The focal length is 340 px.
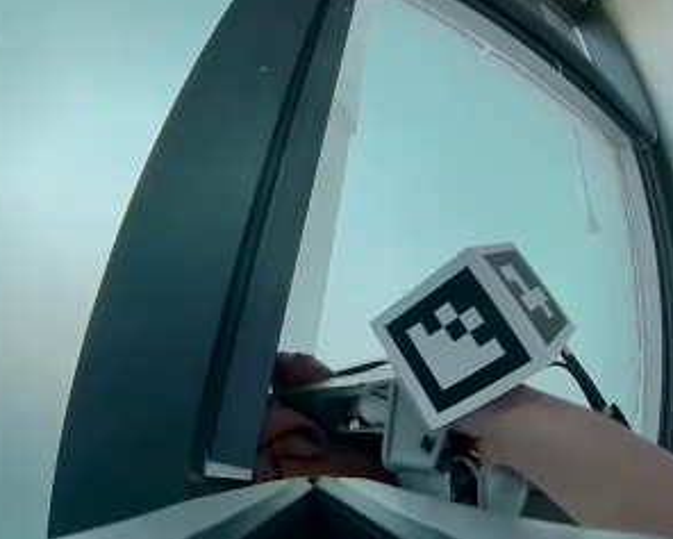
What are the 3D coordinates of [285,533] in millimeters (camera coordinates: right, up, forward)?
(-13, -73, 78)

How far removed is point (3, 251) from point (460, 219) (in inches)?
21.43

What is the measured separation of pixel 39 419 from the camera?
0.210 meters

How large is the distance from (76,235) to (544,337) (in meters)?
0.366

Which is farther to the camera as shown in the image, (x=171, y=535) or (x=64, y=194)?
(x=64, y=194)

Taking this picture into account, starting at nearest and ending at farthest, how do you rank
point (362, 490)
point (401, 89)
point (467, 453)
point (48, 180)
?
point (362, 490)
point (467, 453)
point (48, 180)
point (401, 89)

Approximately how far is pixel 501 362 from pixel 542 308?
0.119 feet

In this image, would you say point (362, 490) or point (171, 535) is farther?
point (362, 490)

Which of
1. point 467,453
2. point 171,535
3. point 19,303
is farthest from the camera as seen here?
point 19,303

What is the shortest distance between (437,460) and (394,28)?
72.2 centimetres

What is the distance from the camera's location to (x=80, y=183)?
0.953 ft

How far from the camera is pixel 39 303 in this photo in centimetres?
24.2

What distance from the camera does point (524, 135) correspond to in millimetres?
640

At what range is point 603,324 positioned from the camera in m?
0.559

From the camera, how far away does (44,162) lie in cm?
28.4

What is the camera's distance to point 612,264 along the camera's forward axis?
639 millimetres

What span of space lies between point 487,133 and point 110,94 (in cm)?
58.2

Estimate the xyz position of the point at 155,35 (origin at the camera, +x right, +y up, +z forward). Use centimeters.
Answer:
(-22.3, 31.2, 37.5)

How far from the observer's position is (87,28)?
357 mm

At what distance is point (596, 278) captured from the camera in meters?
0.591

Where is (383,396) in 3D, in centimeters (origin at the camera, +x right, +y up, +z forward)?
(2.7, -7.1, 18.5)

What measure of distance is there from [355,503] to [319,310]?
0.273 metres
